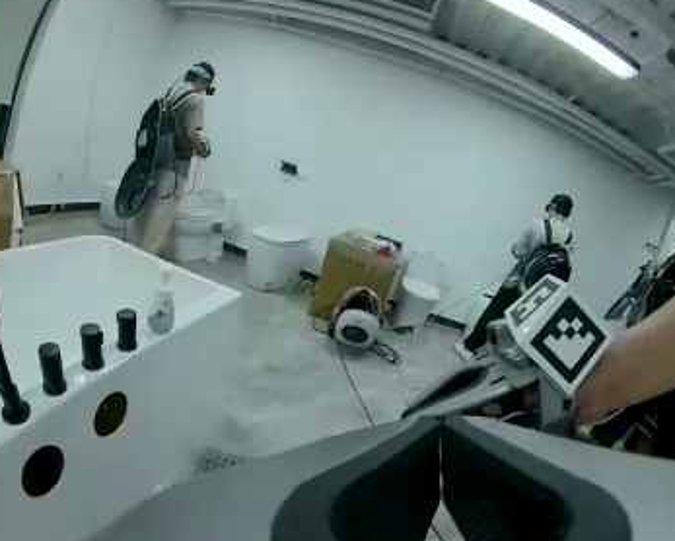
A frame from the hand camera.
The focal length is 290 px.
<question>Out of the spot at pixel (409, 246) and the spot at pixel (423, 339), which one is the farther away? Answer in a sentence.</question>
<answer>Comparing how far the spot at pixel (409, 246) and the spot at pixel (423, 339) are from the camera, the farther is the spot at pixel (409, 246).</answer>
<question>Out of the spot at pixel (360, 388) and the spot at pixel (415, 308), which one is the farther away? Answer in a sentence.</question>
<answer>Comparing how far the spot at pixel (360, 388) and the spot at pixel (415, 308) are from the camera, the farther is the spot at pixel (415, 308).</answer>
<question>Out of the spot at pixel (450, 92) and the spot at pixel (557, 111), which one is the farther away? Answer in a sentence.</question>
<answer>Comparing how far the spot at pixel (450, 92) and the spot at pixel (557, 111) are from the camera, the farther is the spot at pixel (450, 92).</answer>
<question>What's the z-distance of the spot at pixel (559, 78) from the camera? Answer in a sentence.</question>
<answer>From the lens, the spot at pixel (559, 78) is about 6.6 ft away.</answer>
